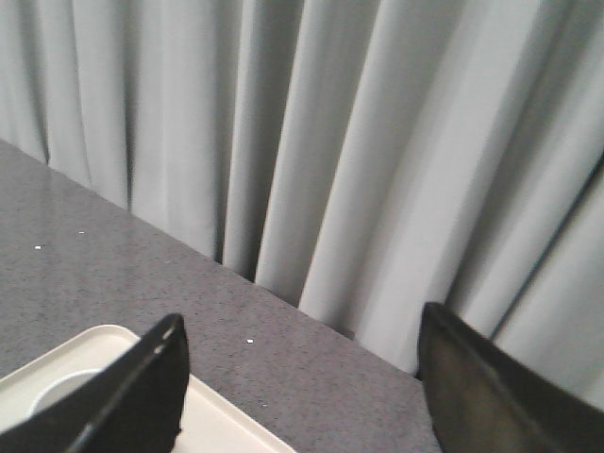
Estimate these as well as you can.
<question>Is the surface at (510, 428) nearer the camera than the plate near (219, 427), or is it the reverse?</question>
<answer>The surface at (510, 428)</answer>
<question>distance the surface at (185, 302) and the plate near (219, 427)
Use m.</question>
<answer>0.206 meters</answer>
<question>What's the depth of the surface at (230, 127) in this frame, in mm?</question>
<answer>693 millimeters</answer>
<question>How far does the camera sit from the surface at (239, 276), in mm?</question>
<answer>729 millimeters</answer>
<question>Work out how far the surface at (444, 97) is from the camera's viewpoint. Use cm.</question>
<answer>51.9 centimeters</answer>
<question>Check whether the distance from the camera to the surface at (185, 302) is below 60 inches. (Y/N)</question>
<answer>Y</answer>
